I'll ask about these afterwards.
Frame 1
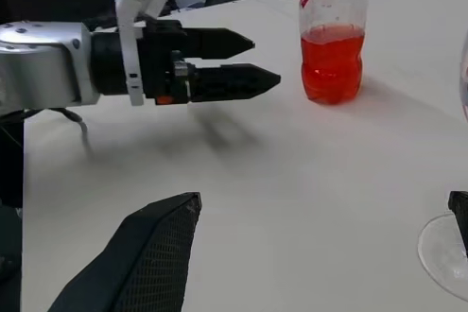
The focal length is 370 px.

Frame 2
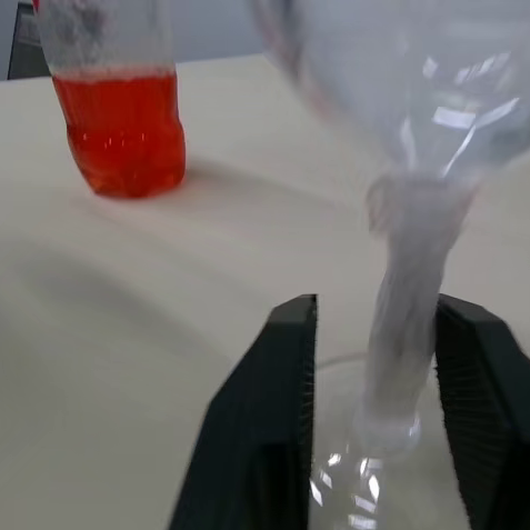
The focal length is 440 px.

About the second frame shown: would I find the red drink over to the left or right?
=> left
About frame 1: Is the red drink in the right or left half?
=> right
